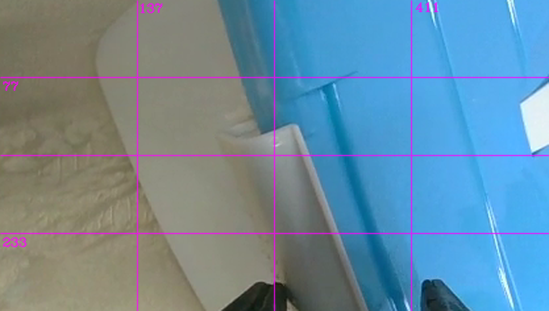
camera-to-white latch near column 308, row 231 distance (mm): 136
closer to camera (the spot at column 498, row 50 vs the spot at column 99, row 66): spot at column 498, row 50
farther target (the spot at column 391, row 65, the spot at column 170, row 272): spot at column 170, row 272
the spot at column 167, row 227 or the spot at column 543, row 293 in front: spot at column 543, row 293
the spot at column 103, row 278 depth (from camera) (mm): 293
